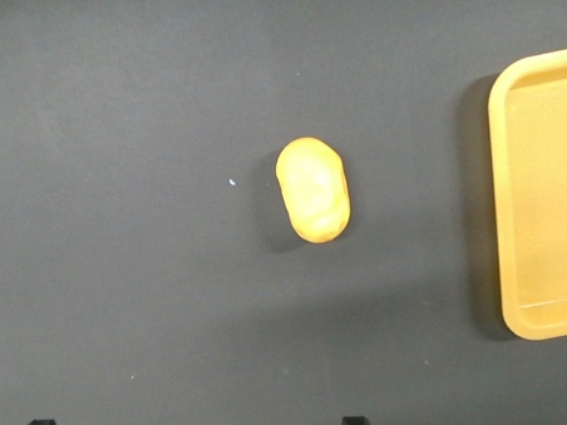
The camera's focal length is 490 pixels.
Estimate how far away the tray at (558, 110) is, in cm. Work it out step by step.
Actual span ≈ 26.1 cm
Edges: (559, 52), (559, 335)
Span in pixels = 335 - 52 = 283 px
Depth = focal length × actual span / span in pixels = 490 × 26.1 / 283 = 45.2 cm
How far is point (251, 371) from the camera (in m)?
0.505
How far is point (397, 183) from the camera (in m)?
0.462
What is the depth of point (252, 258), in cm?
47.8
